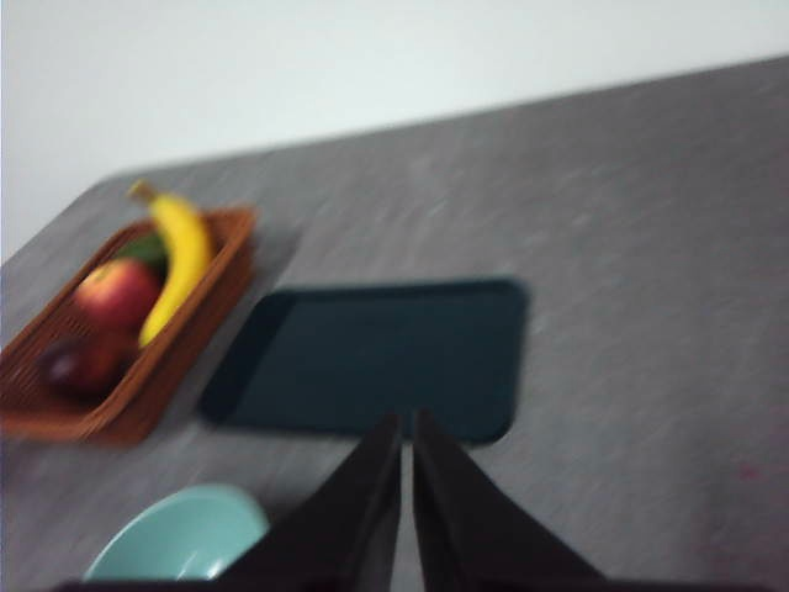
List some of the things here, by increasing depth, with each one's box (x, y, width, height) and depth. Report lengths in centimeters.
mint green bowl: [84, 485, 185, 96]; 35.0 cm
black tray: [201, 280, 328, 162]; 46.4 cm
dark red fruit: [38, 334, 98, 68]; 48.1 cm
brown basket: [0, 207, 255, 238]; 51.7 cm
red apple: [74, 259, 87, 72]; 53.8 cm
yellow banana: [128, 180, 85, 167]; 57.2 cm
green avocado: [113, 231, 55, 48]; 58.6 cm

